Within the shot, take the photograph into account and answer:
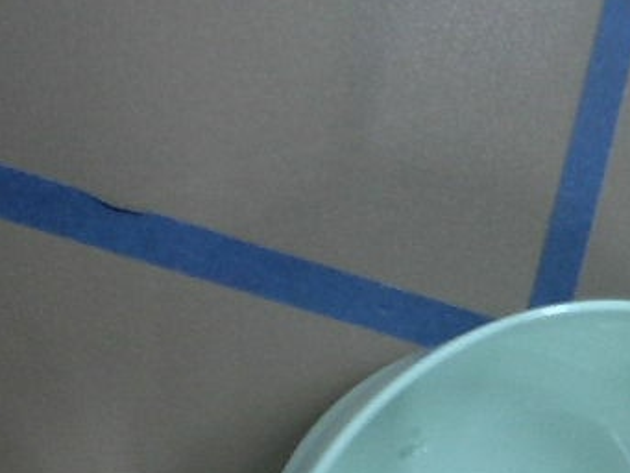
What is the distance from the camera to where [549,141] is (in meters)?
0.192

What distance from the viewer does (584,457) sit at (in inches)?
7.27

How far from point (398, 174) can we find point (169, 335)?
0.058 m

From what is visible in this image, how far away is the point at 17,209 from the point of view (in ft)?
0.532

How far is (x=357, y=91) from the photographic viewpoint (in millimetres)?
181

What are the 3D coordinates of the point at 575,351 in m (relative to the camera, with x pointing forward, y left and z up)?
(0.169, -0.049, -0.022)

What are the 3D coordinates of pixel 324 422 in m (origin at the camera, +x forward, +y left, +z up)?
(0.167, -0.002, -0.036)

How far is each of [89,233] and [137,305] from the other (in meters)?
0.017

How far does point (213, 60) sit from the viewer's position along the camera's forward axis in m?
0.173

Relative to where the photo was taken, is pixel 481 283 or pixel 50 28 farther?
pixel 481 283

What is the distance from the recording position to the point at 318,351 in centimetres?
17.7

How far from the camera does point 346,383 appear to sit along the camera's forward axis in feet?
0.586

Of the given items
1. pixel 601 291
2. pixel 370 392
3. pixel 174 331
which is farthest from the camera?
pixel 601 291

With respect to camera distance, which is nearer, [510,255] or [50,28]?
[50,28]

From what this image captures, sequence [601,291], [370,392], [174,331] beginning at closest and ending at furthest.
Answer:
[370,392]
[174,331]
[601,291]

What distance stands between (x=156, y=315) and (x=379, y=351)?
0.155ft

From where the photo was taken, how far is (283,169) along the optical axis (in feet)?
0.579

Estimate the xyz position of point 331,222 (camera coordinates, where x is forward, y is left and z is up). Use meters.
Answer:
(0.179, -0.003, 0.003)

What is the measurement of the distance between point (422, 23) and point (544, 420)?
0.087 m

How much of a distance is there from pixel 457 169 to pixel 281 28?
0.156ft

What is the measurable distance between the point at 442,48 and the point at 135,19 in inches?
2.55

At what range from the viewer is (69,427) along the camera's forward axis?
0.164 metres
